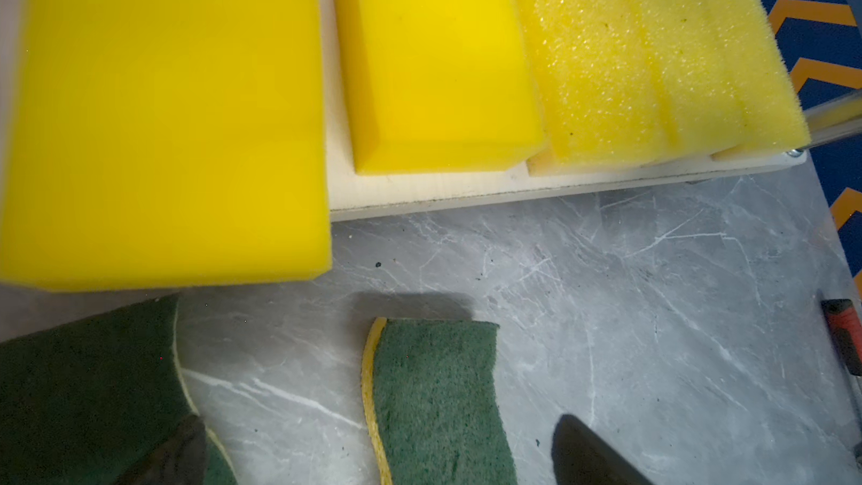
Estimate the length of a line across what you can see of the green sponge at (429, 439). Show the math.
Actual size: about 6.7 cm
Endpoints: (373, 444), (504, 434)
Size in pixels = sqrt((504 - 373)^2 + (444 - 434)^2) = 131 px
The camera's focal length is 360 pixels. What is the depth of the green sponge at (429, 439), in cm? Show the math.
Distance from the camera = focal length * actual size / size in pixels = 360 * 6.7 / 131 = 18.4 cm
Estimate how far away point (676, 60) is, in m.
0.191
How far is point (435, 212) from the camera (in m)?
0.222
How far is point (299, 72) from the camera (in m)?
0.103
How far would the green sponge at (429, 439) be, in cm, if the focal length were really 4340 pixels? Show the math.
Distance from the camera = focal length * actual size / size in pixels = 4340 * 6.7 / 131 = 222.0 cm
